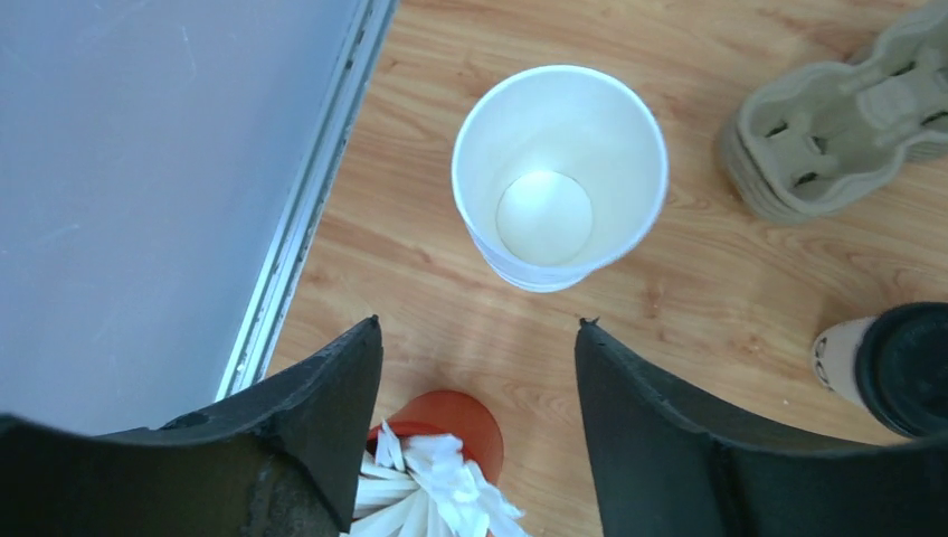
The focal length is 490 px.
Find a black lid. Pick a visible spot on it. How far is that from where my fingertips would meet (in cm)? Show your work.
Where the fingertips would meet: pixel (478, 330), depth: about 14.9 cm
Black lid: pixel (903, 349), depth: about 29.7 cm
Ahead = object depth - fingertip depth = 29.7 - 14.9 = 14.8 cm
Right of the fingertips: about 26.3 cm
Down from the fingertips: about 3.0 cm
Total distance = sqrt(ahead^2 + right^2 + down^2) = sqrt(14.8^2 + 26.3^2 + 3.0^2) = 30.3 cm
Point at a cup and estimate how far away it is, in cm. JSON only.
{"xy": [561, 156], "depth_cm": 27.2}
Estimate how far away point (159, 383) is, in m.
0.431
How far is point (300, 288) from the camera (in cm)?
46.7
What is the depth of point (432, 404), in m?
0.373
